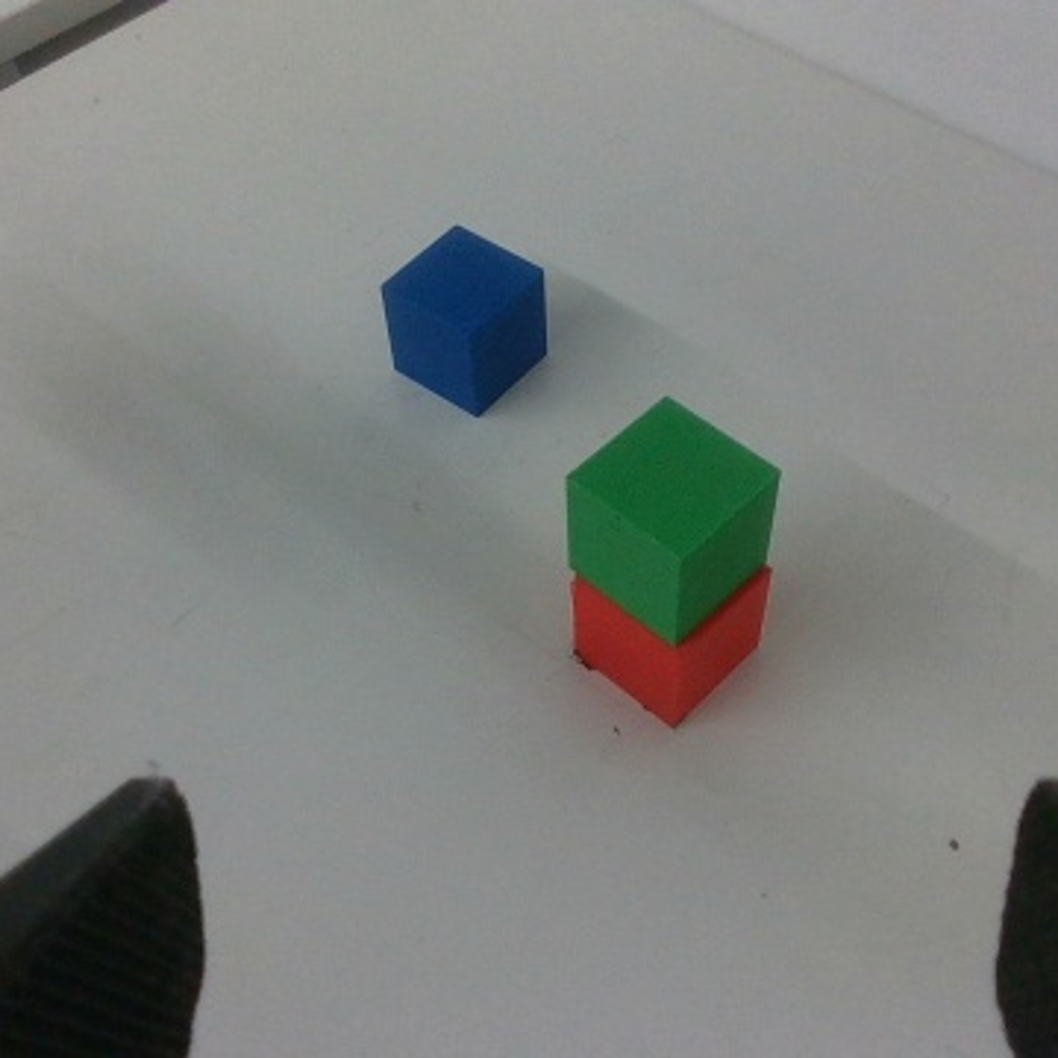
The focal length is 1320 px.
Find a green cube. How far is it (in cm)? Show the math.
Pixel: (677, 489)
Opposite edges: (592, 456), (748, 576)
Apparent span = sqrt((748 - 592)^2 + (576 - 456)^2) = 197 px
Real span ≈ 6.8 cm
Depth = focal length * real span / apparent span = 1320 * 6.8 / 197 = 45.6 cm
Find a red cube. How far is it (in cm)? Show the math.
Pixel: (668, 674)
Opposite edges: (578, 653), (757, 644)
Apparent span = sqrt((757 - 578)^2 + (653 - 644)^2) = 179 px
Real span ≈ 6.6 cm
Depth = focal length * real span / apparent span = 1320 * 6.6 / 179 = 48.7 cm
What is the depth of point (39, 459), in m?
0.574
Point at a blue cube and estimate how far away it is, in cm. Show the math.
Pixel: (465, 318)
Opposite edges: (409, 375), (521, 263)
Apparent span = sqrt((521 - 409)^2 + (375 - 263)^2) = 158 px
Real span ≈ 7.0 cm
Depth = focal length * real span / apparent span = 1320 * 7.0 / 158 = 58.5 cm
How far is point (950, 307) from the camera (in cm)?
62.5
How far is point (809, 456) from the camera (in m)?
0.567
